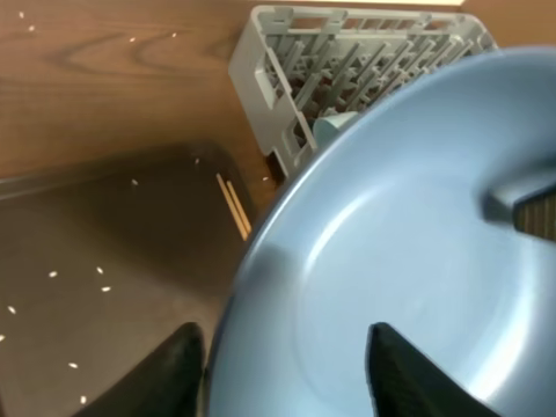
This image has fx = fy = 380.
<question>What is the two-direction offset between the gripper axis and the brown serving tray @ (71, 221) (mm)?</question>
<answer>223 millimetres to the left, 110 millimetres down.</answer>
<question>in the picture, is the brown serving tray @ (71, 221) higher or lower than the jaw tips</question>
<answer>Higher.</answer>
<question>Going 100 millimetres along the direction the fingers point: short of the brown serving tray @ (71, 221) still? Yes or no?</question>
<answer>Yes.</answer>
